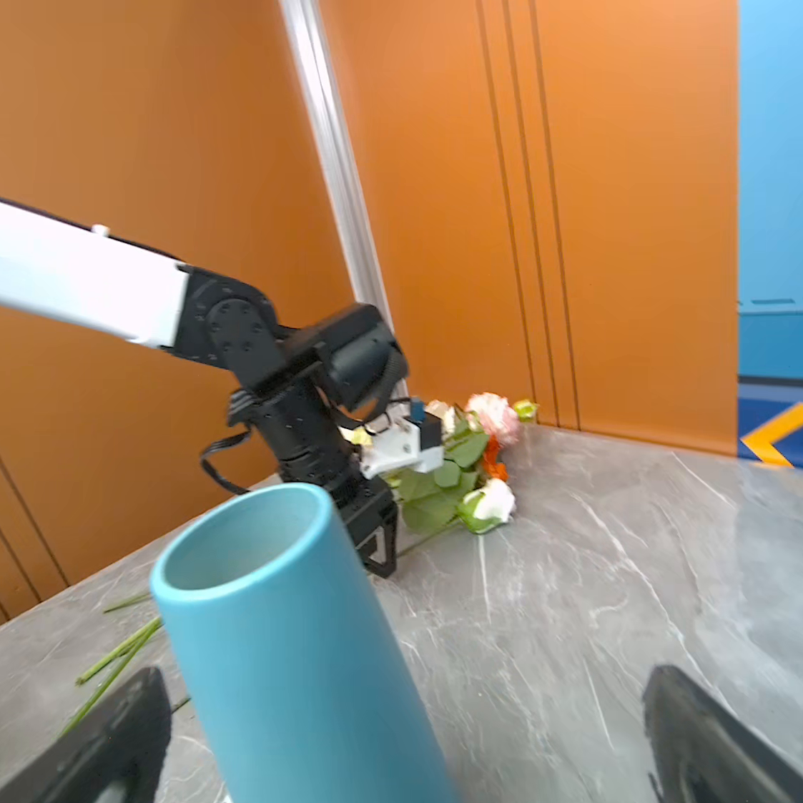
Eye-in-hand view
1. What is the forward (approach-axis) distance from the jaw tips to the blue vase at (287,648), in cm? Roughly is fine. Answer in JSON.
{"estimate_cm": 5}
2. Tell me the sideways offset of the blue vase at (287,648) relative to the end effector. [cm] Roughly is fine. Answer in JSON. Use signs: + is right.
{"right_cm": -4}
